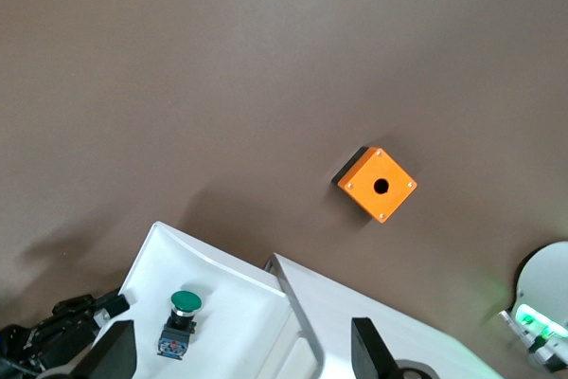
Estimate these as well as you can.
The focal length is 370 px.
**Question:** The orange box at (371, 178) — how far ahead of the fingertips along the approach axis (centimeters)?
**Answer:** ~32.9 cm

**Question:** The green button at (186, 301) — how far ahead of the fingertips along the approach axis (centimeters)?
**Answer:** ~27.2 cm

**Question:** How much higher or lower than the tool line is the orange box at (371, 178), as seen by the wrist camera (centimeters)?
**Answer:** 4.0 cm up

**Question:** Camera view: the orange box at (371, 178) left or right of the gripper?
**Answer:** right

